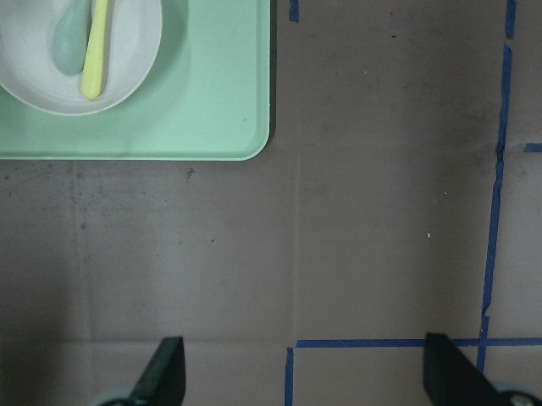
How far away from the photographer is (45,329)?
1.534 feet

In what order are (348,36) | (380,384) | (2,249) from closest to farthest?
(348,36)
(2,249)
(380,384)

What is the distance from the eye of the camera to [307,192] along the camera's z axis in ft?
1.471

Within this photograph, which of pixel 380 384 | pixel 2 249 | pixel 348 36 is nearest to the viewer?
pixel 348 36

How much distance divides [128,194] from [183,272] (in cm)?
10.9

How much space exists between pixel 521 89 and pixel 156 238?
0.443 metres

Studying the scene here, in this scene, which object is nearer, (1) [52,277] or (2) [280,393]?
(1) [52,277]

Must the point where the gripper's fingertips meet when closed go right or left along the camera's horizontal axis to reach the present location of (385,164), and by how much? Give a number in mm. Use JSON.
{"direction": "right", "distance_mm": 116}

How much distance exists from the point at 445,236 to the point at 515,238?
0.083 m

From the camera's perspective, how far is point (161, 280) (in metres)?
0.461

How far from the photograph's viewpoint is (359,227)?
0.456 m

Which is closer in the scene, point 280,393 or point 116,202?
point 116,202

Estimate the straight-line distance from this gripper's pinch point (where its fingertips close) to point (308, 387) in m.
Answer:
0.370

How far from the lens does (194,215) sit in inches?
17.72

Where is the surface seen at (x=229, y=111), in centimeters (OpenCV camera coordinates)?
(-4.6, -10.3, 43.2)

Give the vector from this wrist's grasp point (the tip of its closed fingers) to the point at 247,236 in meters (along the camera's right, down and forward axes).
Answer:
(-0.041, -0.021, 0.295)

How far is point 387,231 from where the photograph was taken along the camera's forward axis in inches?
18.01

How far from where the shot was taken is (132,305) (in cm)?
46.5

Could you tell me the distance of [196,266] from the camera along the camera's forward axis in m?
0.460

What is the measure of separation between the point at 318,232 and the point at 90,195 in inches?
10.37

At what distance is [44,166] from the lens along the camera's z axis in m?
0.438

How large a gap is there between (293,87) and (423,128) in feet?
0.498

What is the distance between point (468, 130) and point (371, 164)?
0.115 m

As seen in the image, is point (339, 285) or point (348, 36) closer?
point (348, 36)

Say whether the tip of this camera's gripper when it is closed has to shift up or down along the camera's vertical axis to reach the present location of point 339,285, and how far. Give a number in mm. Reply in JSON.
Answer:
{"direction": "down", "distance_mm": 39}

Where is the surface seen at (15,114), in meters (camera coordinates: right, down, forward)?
(-0.280, -0.098, 0.427)

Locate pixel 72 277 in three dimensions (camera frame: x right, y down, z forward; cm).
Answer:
(-23.3, 8.6, 45.8)
